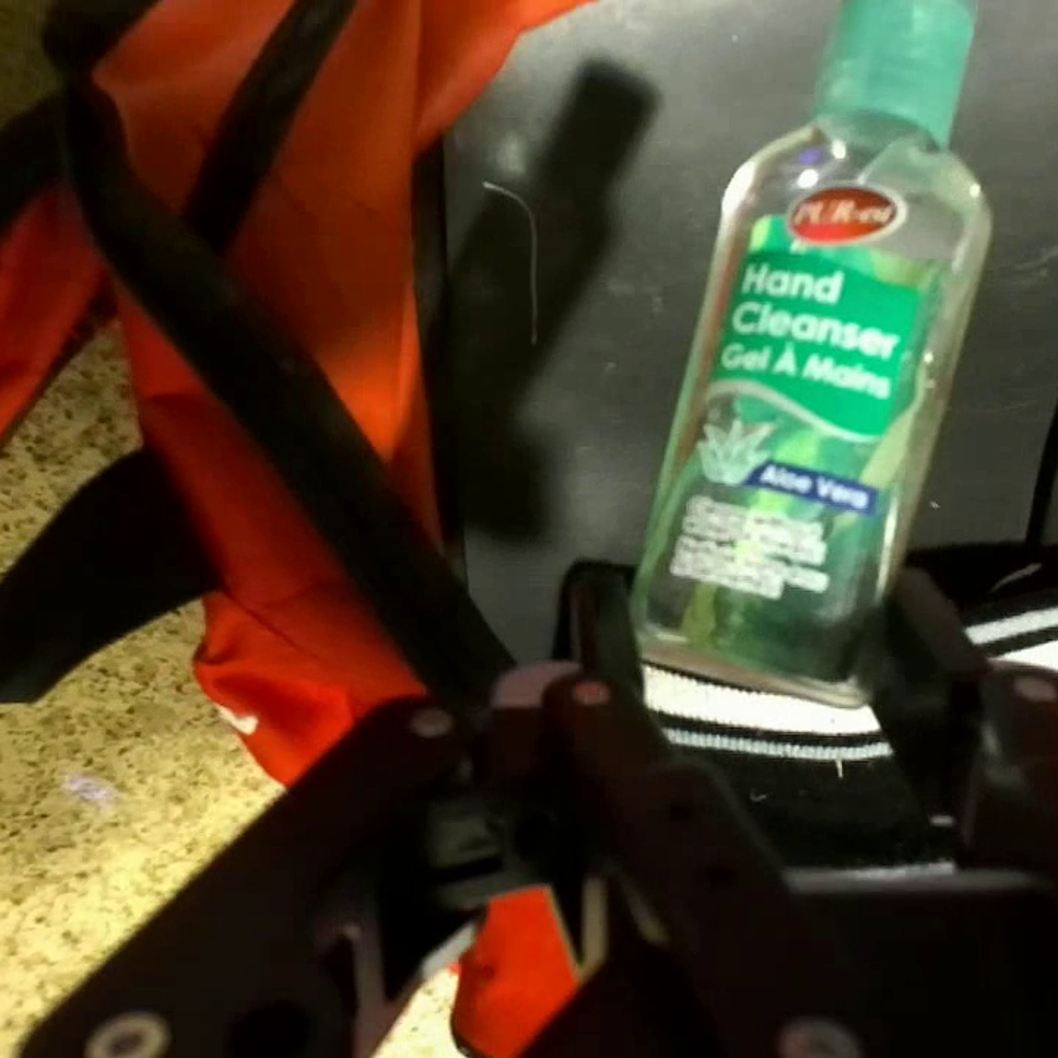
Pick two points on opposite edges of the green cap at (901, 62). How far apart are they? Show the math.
Physical size ≈ 2.0 cm
Opposite edges: (827, 49), (964, 74)
Apparent size = √((964 − 827)² + (74 − 49)²) = 139 px
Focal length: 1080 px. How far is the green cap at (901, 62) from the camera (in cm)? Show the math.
Distance = focal length × physical size / apparent size = 1080 × 2.0 / 139 = 15.5 cm
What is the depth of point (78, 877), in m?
0.371
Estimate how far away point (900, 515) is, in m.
0.155
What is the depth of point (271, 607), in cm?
23.8
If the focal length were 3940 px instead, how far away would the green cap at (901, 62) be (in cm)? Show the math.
Distance = focal length × physical size / apparent size = 3940 × 2.0 / 139 = 56.7 cm
